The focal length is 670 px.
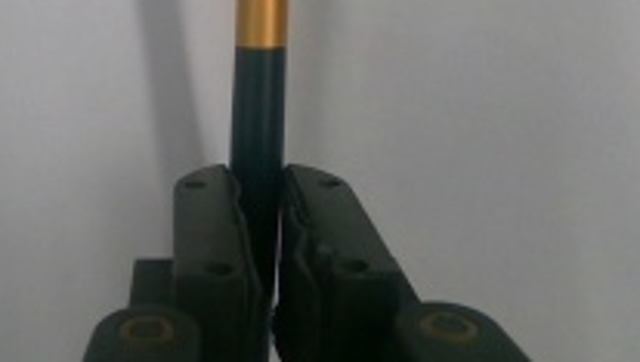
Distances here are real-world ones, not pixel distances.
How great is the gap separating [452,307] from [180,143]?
67mm

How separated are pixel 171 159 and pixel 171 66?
0.018 metres

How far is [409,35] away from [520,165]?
0.033 meters

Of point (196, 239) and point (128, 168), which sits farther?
point (128, 168)

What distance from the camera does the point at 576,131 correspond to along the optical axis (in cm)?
14.0

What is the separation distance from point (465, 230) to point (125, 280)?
67 millimetres

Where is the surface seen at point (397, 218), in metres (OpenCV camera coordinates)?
(0.014, 0.007, 0.135)

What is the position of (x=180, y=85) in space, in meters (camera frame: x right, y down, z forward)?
(-0.026, -0.018, 0.125)

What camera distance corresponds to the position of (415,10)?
5.18 inches

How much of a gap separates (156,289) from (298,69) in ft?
0.195

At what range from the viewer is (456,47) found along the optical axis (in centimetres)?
13.4

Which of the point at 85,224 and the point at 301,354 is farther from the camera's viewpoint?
the point at 85,224

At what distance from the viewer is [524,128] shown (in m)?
0.138

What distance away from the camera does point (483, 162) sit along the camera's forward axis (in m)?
0.137

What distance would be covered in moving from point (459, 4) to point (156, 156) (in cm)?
6.4

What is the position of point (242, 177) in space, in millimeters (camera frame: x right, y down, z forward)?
(-11, 0, 97)

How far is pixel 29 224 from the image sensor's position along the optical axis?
12.2 cm

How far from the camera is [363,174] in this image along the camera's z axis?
0.437 ft

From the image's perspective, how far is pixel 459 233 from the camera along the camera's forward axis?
138 mm

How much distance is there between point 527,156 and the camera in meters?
0.139
